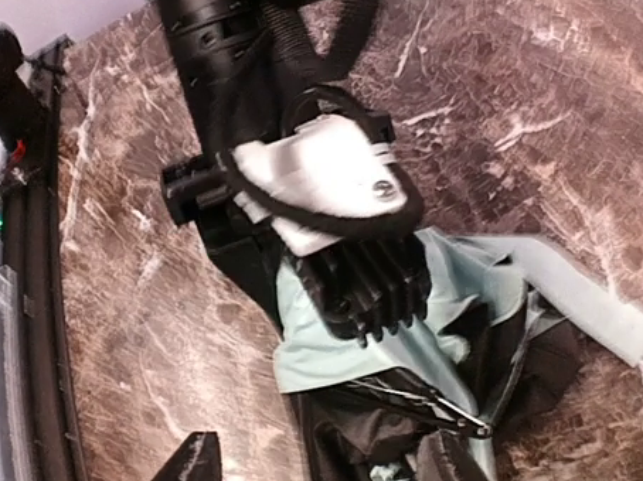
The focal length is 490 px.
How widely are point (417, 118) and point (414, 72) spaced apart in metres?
0.053

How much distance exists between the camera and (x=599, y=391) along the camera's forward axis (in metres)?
0.224

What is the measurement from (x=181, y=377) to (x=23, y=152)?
0.344 m

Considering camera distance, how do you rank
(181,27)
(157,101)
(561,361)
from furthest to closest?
(157,101)
(561,361)
(181,27)

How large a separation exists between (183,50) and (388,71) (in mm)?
251

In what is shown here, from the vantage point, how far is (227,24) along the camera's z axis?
0.554 ft

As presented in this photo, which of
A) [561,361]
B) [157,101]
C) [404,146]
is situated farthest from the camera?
[157,101]

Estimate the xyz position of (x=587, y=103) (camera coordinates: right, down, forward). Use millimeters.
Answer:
(201, -100, 319)

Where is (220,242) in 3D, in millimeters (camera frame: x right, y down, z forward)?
(-44, 1, 207)

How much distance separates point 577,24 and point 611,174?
0.172 meters

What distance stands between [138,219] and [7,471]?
0.742 feet

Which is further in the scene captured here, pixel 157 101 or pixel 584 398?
pixel 157 101

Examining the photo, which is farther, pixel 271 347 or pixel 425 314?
pixel 271 347

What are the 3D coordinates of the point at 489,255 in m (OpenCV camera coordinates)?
(0.092, 0.009, 0.257)

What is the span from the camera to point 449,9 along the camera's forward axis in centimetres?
41.4

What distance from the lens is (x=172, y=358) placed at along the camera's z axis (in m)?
0.301

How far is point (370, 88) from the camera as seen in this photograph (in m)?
0.382

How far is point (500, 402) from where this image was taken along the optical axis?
0.712ft

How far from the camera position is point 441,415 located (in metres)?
0.188

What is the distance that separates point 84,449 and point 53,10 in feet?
1.983

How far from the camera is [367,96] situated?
378 millimetres

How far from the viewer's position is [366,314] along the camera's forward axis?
13.2cm

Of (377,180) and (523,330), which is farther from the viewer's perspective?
(523,330)
